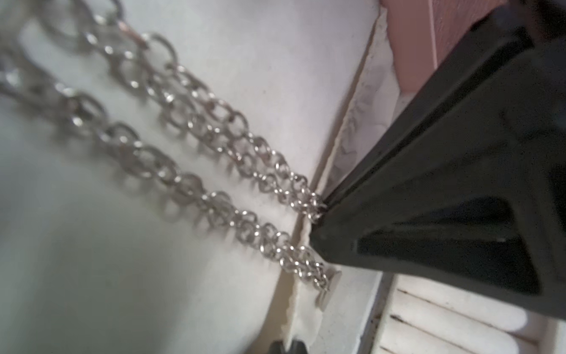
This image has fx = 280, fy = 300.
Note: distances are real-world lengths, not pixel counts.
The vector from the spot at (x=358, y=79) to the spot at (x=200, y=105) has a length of eighty-five millimetres.
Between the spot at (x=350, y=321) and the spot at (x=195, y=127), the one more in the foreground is the spot at (x=195, y=127).
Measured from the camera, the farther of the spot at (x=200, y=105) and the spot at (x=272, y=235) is the spot at (x=272, y=235).
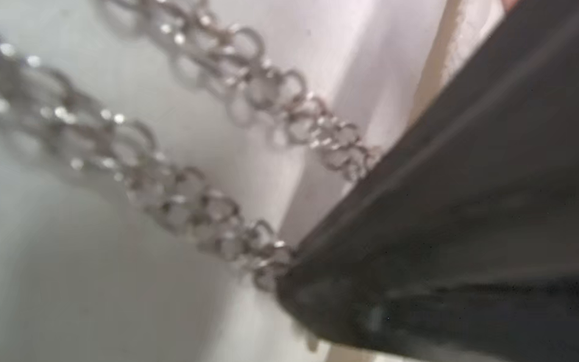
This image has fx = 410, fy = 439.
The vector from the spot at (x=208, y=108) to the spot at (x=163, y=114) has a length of eight millimetres.
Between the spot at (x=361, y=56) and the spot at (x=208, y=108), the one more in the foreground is the spot at (x=208, y=108).
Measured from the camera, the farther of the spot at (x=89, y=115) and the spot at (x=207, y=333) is the spot at (x=207, y=333).
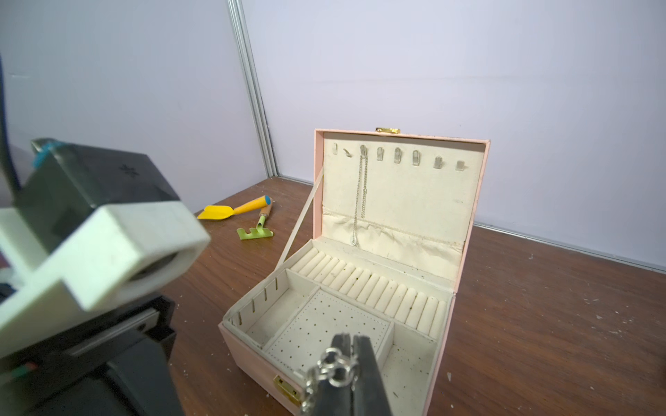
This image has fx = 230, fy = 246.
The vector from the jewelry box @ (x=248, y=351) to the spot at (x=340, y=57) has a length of six hundred seven millimetres.
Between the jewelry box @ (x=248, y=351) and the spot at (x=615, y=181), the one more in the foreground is the jewelry box @ (x=248, y=351).
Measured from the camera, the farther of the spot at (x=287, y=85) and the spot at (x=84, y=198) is the spot at (x=287, y=85).
